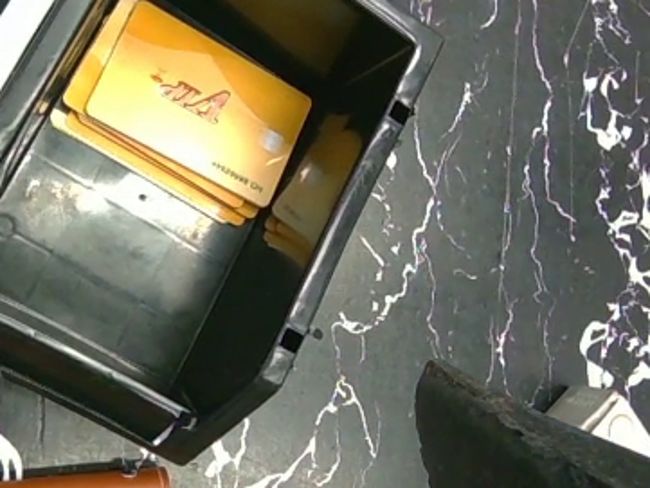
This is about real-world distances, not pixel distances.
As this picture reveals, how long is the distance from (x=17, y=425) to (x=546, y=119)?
29.8cm

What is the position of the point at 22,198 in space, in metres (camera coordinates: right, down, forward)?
(-0.120, -0.018, 0.267)

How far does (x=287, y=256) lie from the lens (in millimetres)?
258

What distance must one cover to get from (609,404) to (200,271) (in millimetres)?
204

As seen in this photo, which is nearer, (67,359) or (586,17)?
(67,359)

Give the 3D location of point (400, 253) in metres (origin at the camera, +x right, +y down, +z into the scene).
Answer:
(0.035, 0.005, 0.345)

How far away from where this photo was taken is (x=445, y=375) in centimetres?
13.6

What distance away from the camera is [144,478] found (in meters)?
0.27

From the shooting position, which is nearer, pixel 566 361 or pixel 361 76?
pixel 361 76

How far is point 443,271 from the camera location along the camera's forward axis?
35.4 centimetres

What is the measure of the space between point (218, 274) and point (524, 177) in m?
0.17

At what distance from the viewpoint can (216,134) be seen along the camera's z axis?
294 mm

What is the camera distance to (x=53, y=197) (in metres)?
0.27

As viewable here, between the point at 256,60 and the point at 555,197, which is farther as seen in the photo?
the point at 555,197

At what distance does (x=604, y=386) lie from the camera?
394 mm

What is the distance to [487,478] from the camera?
114 millimetres

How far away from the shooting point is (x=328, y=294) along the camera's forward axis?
1.069 ft

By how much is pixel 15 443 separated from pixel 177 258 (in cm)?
10.0

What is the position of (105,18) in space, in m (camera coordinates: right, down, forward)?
(-0.089, -0.091, 0.280)

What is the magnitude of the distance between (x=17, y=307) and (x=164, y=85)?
107mm

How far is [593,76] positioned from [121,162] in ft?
0.86

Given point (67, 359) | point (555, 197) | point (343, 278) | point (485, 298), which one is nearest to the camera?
point (67, 359)

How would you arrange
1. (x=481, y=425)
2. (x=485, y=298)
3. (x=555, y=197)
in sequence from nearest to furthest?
(x=481, y=425), (x=485, y=298), (x=555, y=197)
